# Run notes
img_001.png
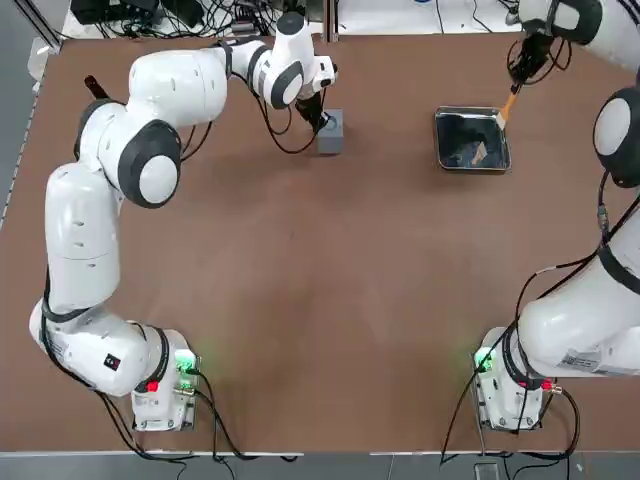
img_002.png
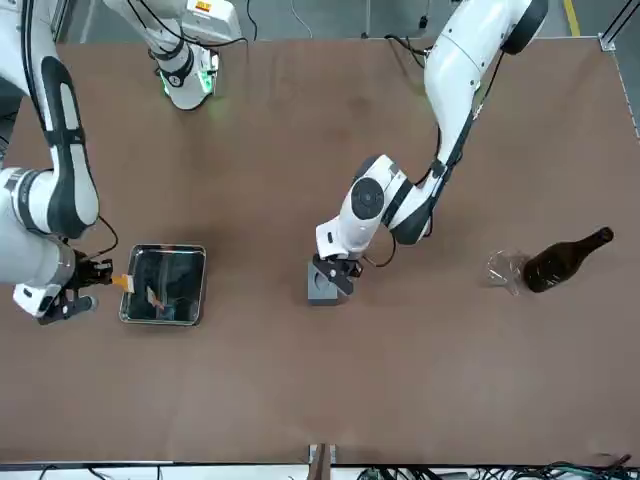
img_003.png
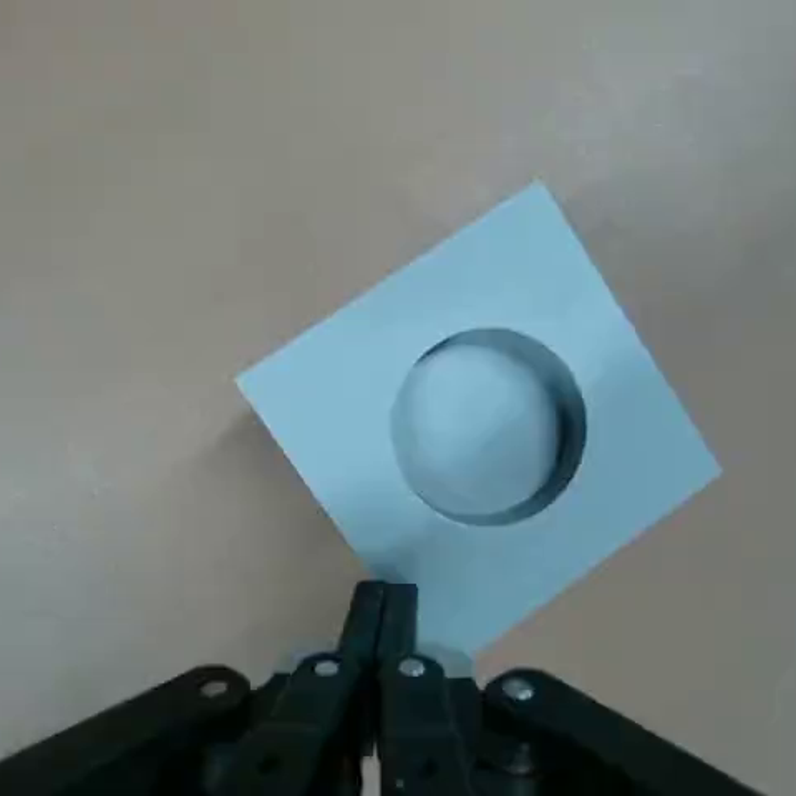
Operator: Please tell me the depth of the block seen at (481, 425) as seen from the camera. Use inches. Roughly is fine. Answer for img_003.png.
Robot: approx. 7 in
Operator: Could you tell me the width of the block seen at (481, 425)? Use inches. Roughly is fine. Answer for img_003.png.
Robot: approx. 4 in
